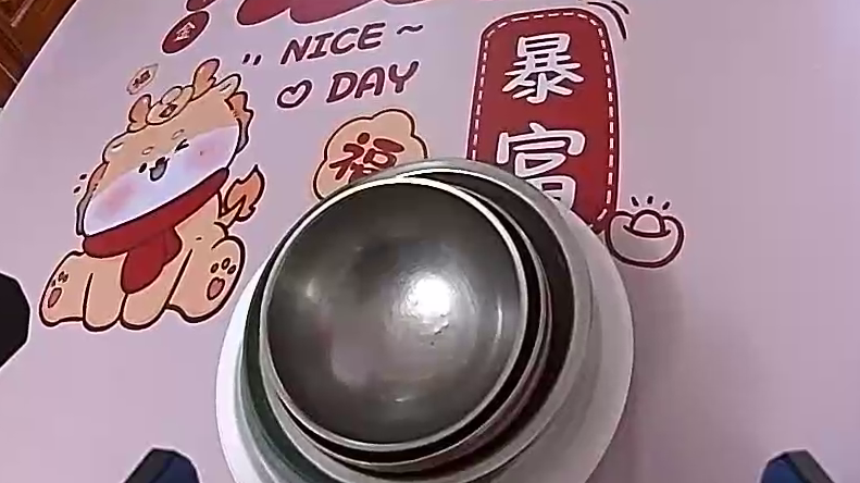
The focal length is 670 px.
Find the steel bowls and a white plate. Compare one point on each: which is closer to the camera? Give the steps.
Steel bowls: pixel (400, 327), depth ≈ 26.5 cm
White plate: pixel (573, 433), depth ≈ 29.3 cm
Compare the depths: 26.5 < 29.3
Closer to the camera: steel bowls
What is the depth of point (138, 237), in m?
0.465
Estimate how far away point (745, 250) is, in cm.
33.7
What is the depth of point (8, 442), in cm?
39.6
